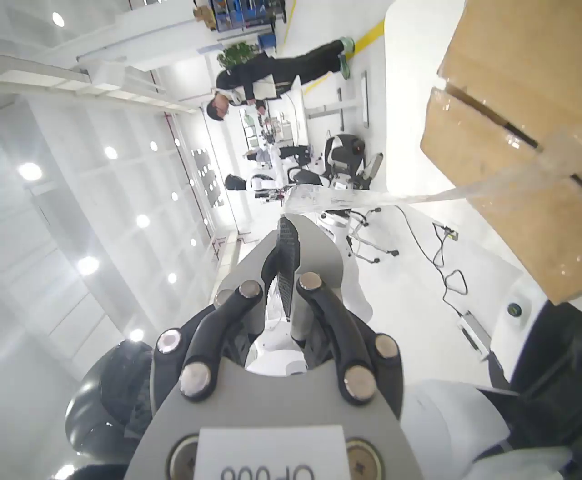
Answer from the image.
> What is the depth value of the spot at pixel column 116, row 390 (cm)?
31.2 cm
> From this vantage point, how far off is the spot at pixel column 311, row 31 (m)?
2.926 m
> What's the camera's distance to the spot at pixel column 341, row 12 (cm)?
199.2 cm
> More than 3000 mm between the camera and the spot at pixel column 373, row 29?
no
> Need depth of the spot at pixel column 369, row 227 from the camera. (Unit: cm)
253.0 cm
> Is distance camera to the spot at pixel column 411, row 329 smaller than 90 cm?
no
